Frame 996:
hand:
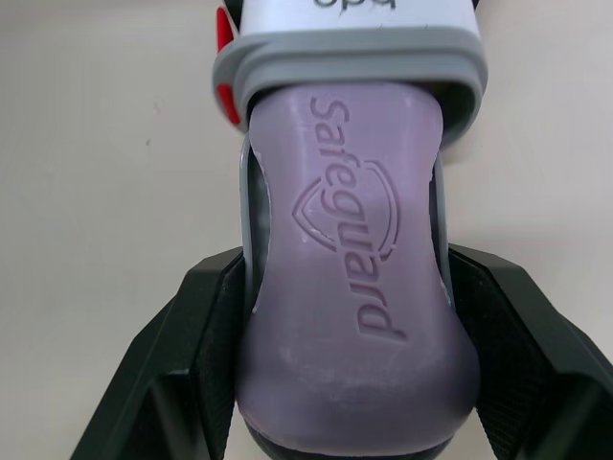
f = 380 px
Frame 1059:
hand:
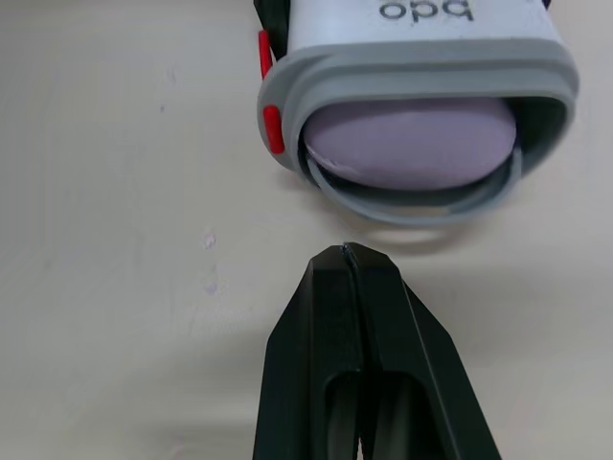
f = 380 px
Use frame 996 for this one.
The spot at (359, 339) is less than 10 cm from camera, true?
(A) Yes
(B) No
A
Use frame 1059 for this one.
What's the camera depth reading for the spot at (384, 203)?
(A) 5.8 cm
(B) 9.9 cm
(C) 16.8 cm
B
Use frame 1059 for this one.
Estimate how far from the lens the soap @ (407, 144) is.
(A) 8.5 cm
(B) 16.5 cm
A
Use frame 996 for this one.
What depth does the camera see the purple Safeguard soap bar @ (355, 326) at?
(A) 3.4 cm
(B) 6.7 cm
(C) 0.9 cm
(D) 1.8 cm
B
